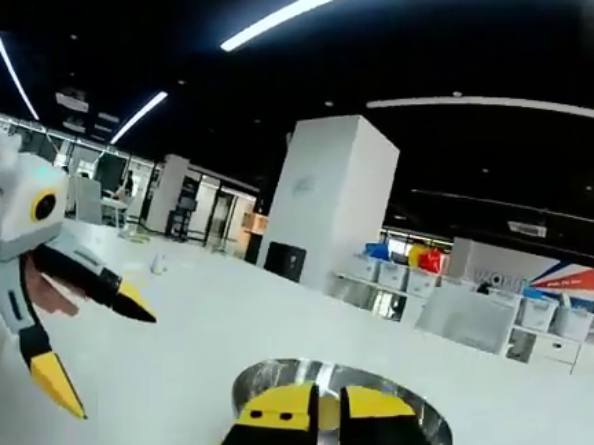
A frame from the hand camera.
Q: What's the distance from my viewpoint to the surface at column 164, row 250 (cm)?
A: 136.2
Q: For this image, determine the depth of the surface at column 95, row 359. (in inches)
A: 11.6
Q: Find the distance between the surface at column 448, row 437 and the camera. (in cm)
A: 18.1
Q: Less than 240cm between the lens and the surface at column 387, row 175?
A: no
